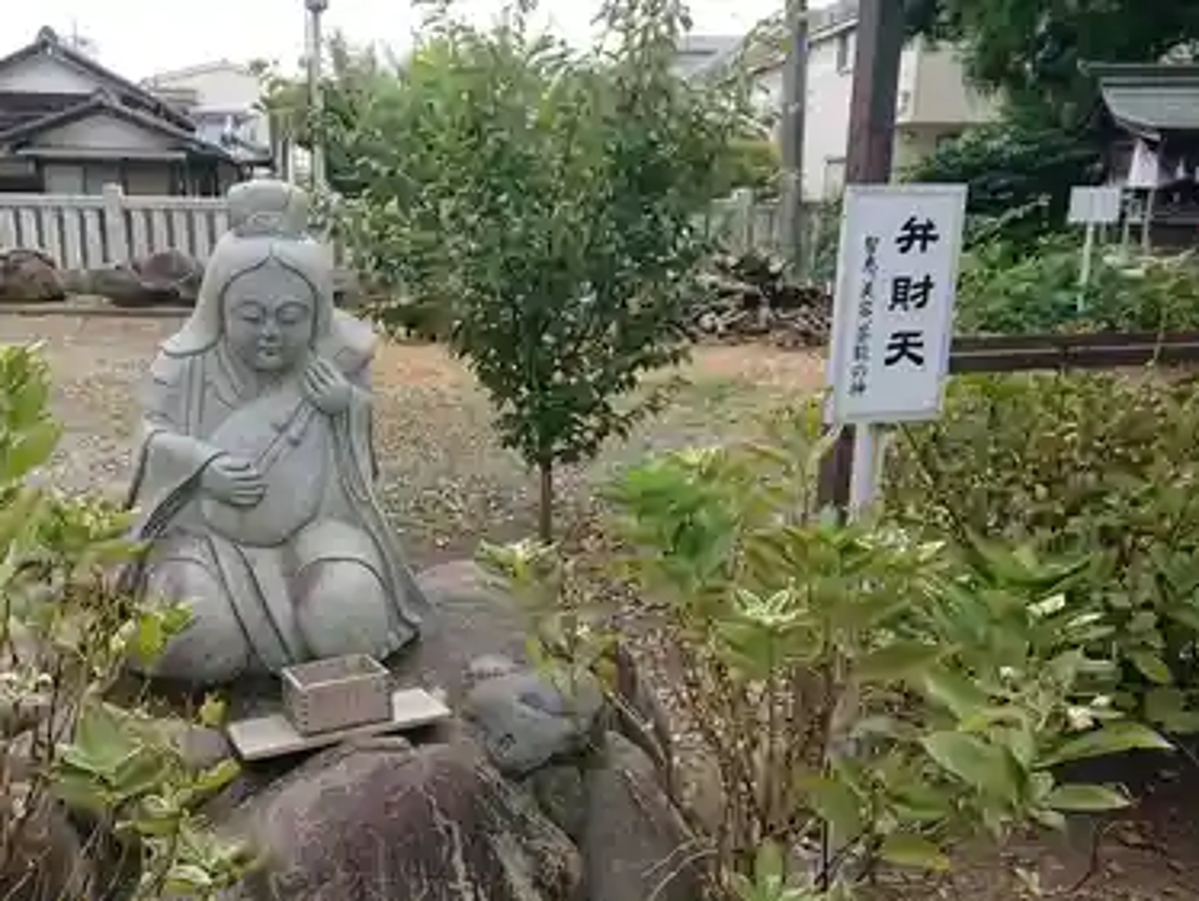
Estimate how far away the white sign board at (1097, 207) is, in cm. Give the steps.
Edge pixels: (1069, 205), (1122, 205)
True size ≈ 39.2 cm
Size in the image = 1122 - 1069 = 53 px
Focal length ≈ 1190 px
Distance from the camera = focal length * true size / size in the image = 1190 * 39.2 / 53 = 880.2 cm
